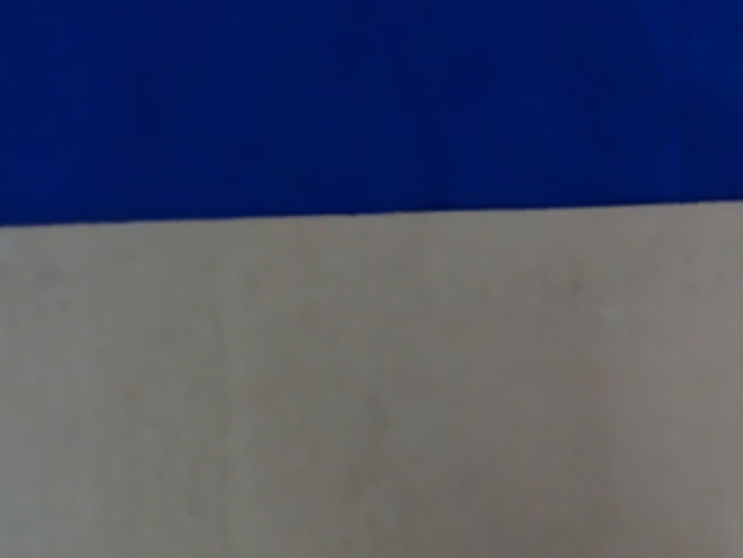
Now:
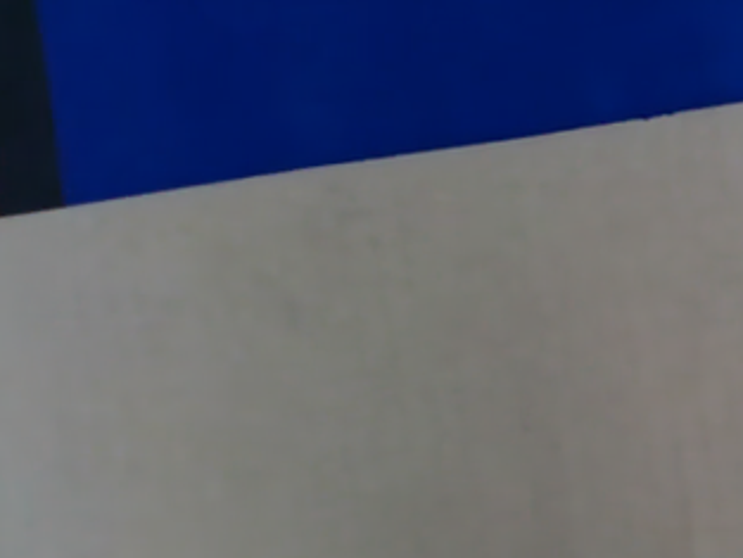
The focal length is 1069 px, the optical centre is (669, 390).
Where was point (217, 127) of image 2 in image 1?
out of view
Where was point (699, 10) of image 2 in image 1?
[421, 112]
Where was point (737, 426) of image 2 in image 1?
[406, 533]
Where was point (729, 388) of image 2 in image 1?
[404, 494]
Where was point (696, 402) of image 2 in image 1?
[368, 505]
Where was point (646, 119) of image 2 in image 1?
[354, 215]
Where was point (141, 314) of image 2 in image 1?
out of view
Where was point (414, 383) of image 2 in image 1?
[82, 452]
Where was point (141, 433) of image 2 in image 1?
out of view
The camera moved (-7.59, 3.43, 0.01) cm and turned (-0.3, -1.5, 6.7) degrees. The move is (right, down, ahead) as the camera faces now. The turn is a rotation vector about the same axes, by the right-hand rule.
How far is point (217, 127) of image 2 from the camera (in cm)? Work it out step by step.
Same point in image 1: out of view, so can't triangulate
Depth by eye ≈ 29.2 cm
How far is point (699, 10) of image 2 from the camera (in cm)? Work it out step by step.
Same point in image 1: (421, 112)
Lens distortion: small
Corrected for the turn = (421, 112) rotated by (0.3, 1.5, -6.7) degrees = (419, 137)
Parallax in x = 419 - 699 = -280 px
Pixels from centre = 419 - 669 = -250 px
Depth = (focal length × move right - pixels from centre × move ahead) / parallax = (1069 × (-7.59) - (-250) × 0.01) / (-280) = (-8113.71 - (-2.5)) / (-280) = -8111.21 / (-280) = 29.0 cm
